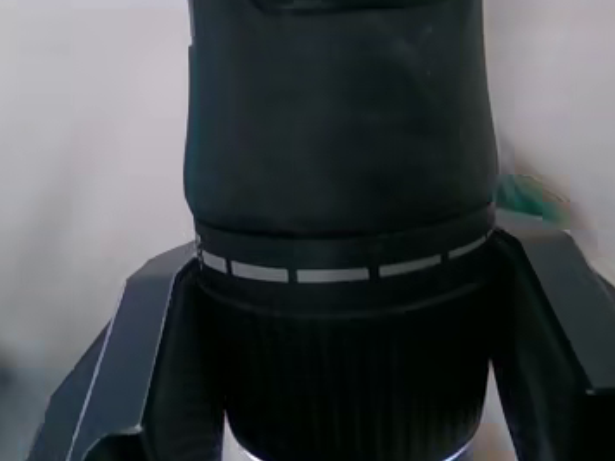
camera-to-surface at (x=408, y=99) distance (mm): 69
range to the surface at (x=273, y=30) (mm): 68
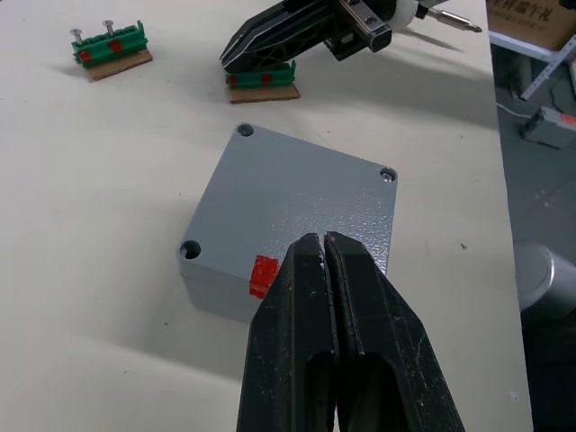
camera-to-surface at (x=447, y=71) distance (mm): 308
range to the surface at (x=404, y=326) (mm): 63
